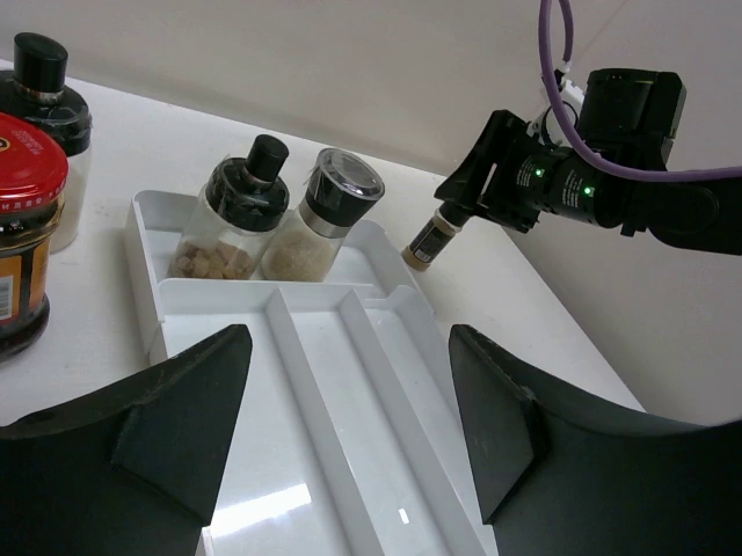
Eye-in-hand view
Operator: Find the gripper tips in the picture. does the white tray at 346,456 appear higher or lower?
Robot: Lower
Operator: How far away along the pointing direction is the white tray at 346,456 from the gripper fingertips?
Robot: 2.3 cm
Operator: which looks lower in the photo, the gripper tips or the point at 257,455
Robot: The point at 257,455
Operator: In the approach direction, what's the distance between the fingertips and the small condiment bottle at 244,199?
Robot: 16.0 cm
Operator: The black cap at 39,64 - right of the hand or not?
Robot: No
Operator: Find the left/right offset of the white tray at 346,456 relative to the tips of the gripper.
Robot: Left: 0.7 cm
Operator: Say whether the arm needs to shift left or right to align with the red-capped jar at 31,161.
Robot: Left
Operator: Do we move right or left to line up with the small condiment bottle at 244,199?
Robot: Left
